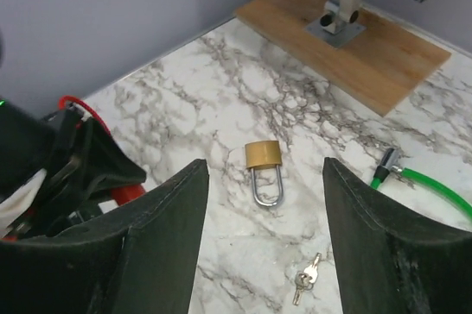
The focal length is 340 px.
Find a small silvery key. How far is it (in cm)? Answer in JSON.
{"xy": [304, 280], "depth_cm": 44.4}
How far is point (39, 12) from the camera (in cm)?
57.5
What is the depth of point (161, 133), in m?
0.61
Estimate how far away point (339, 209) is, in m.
0.11
